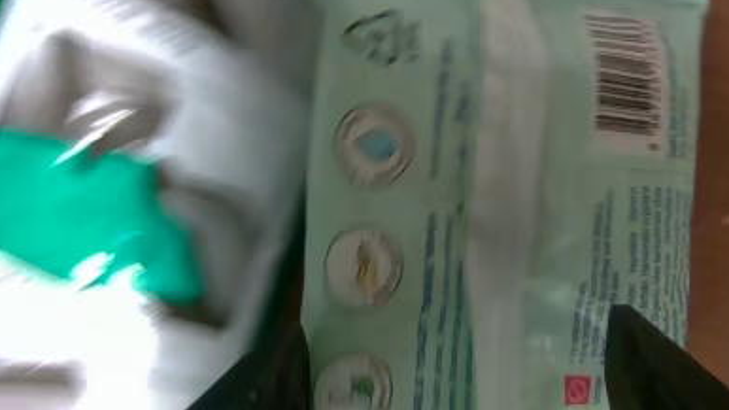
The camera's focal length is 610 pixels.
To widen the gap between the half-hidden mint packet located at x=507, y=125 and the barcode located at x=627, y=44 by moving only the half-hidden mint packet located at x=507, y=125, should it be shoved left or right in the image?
left

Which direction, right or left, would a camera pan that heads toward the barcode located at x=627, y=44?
right

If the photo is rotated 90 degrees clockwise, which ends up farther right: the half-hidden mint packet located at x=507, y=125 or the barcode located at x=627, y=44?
the barcode

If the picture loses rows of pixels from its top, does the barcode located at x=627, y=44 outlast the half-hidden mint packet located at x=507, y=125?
no

